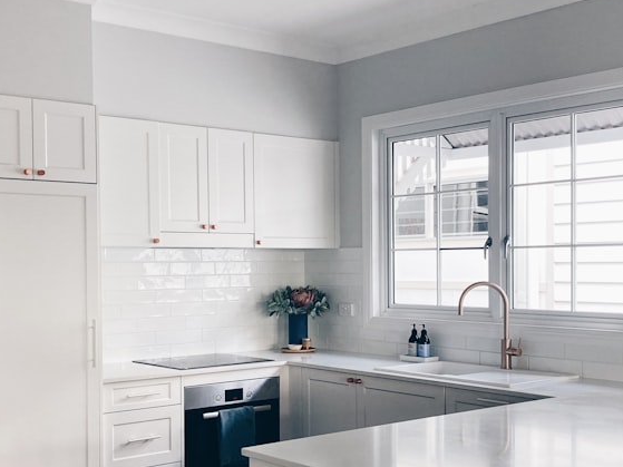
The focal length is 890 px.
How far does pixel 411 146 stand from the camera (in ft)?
17.1

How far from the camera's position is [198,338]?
206 inches

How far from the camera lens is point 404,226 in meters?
5.28

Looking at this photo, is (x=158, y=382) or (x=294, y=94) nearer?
(x=158, y=382)

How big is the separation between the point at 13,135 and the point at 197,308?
1.62 m

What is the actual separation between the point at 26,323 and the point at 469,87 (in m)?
2.55

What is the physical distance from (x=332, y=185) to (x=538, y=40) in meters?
1.64

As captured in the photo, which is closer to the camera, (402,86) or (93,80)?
(93,80)

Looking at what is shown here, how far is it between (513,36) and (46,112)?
2312 mm

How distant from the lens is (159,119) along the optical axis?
485cm

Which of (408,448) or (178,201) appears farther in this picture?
(178,201)

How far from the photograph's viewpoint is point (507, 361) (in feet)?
14.5

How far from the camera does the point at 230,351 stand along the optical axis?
17.5ft

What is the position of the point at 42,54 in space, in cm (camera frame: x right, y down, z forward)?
(-124, -82, 419)

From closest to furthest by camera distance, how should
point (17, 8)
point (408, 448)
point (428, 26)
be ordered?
point (408, 448) < point (17, 8) < point (428, 26)

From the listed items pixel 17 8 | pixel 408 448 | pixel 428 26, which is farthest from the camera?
pixel 428 26

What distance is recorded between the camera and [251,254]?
553 centimetres

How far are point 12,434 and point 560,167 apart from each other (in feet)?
9.46

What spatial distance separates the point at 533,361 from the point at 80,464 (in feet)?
7.43

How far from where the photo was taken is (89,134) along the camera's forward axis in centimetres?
429

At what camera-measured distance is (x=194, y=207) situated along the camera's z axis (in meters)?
4.89

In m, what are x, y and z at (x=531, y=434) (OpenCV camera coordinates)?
(0.70, 0.64, 2.78)

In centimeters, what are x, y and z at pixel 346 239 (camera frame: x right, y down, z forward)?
(22, 4, 552)
